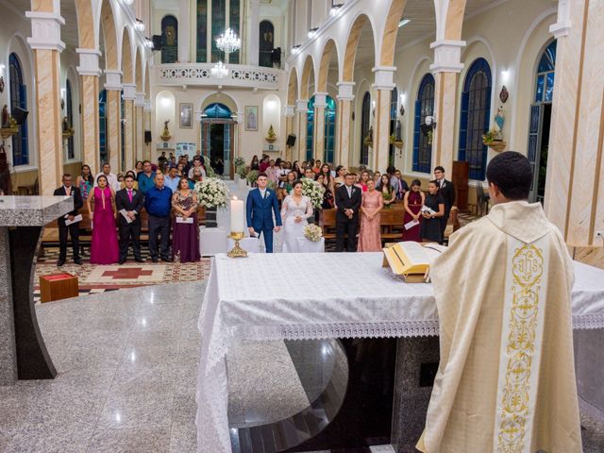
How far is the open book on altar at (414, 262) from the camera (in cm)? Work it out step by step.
Edge pixels: (382, 249), (445, 249)
Actual size ≈ 36.7 cm
Apparent size = 445 - 382 = 63 px
Focal length ≈ 600 px
Depth = focal length · actual size / apparent size = 600 · 36.7 / 63 = 349.5 cm
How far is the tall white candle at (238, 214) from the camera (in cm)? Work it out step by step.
Edge pixels: (235, 197), (235, 232)
Actual size ≈ 24.3 cm
Apparent size = 232 - 197 = 35 px
Depth = focal length · actual size / apparent size = 600 · 24.3 / 35 = 416.6 cm
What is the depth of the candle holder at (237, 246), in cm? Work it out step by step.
Edge pixels: (236, 232), (236, 257)
Actual size ≈ 17.5 cm
Apparent size = 257 - 232 = 25 px
Depth = focal length · actual size / apparent size = 600 · 17.5 / 25 = 420.0 cm
